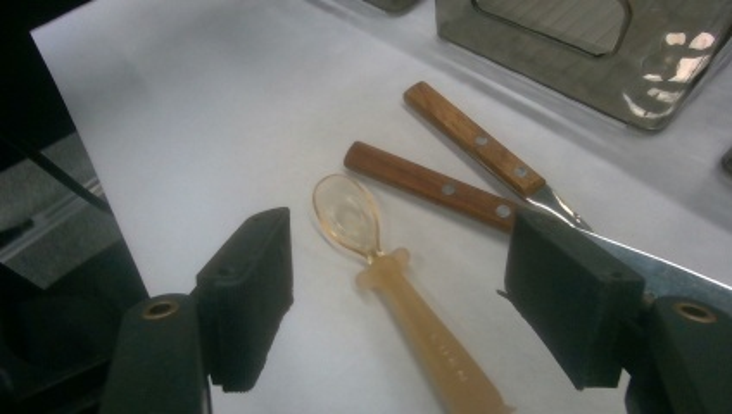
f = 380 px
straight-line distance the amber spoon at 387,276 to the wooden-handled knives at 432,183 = 52 mm
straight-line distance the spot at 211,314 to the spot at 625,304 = 74 mm
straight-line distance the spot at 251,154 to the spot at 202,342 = 187 mm
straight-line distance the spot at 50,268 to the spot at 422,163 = 1292 mm
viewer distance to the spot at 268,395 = 159 mm
